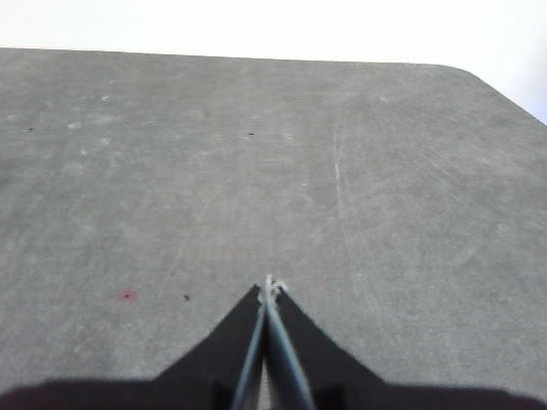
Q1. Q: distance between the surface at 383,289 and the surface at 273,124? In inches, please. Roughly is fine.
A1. 11 in.

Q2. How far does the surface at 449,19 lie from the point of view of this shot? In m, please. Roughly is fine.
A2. 0.71 m.

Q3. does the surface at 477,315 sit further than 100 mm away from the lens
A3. Yes.

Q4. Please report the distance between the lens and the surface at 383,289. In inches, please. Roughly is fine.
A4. 12 in.

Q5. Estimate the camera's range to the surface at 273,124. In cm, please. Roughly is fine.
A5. 52 cm.

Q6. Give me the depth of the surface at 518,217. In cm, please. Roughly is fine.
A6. 40 cm.

